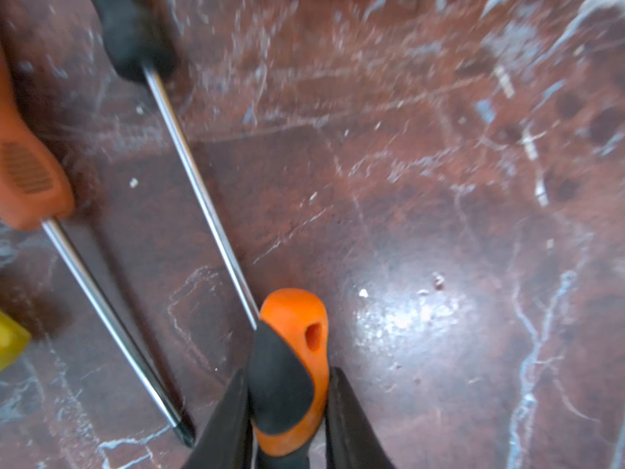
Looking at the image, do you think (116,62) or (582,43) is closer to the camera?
(116,62)

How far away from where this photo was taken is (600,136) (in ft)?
0.352

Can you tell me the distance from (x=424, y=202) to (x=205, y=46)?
3.88 inches

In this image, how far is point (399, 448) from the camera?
0.372ft

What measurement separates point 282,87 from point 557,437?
0.171 m

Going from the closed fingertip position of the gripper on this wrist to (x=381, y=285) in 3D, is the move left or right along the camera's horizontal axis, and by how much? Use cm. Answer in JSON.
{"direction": "right", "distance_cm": 3.5}

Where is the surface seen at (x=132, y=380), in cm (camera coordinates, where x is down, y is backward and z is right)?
(5.7, -10.3, -7.5)

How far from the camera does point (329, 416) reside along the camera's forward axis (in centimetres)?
7.5

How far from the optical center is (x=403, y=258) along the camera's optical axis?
0.348ft

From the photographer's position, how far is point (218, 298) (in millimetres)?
102

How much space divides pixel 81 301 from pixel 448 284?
0.481 ft

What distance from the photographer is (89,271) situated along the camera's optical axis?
9.0 cm

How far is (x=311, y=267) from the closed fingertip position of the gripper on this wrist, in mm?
40

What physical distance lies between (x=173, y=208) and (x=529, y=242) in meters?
0.137

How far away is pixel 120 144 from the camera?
0.308 feet

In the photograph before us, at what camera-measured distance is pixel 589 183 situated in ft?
0.356

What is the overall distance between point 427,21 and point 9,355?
0.190m

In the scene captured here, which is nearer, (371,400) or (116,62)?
(116,62)

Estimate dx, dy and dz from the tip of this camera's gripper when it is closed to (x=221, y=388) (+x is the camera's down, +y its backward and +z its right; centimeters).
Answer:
(1.0, -1.1, -2.9)

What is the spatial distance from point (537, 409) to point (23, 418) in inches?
8.41

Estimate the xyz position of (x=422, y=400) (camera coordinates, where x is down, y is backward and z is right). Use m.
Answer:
(0.063, -0.112, 0.044)

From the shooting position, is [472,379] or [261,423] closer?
[261,423]

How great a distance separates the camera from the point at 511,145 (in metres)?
0.105

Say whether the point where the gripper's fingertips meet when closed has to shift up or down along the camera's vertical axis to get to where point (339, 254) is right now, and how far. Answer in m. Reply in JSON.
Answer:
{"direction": "up", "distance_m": 0.043}

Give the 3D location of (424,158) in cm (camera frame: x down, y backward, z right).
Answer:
(-2.7, -10.3, 4.2)
